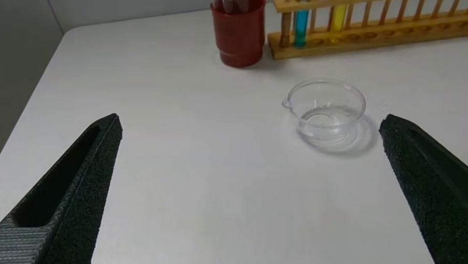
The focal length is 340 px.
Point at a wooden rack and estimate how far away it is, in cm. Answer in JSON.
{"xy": [344, 35], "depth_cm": 52.6}
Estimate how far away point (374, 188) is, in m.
0.345
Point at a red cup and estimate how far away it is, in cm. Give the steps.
Pixel: (238, 26)
Edges: (215, 34), (263, 27)
Span in pixels = √((263 − 215)² + (34 − 27)²) = 49 px
Actual span ≈ 7.3 cm
Distance = focal length × actual span / span in pixels = 340 × 7.3 / 49 = 50.7 cm
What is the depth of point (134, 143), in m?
0.425
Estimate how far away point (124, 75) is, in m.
0.531
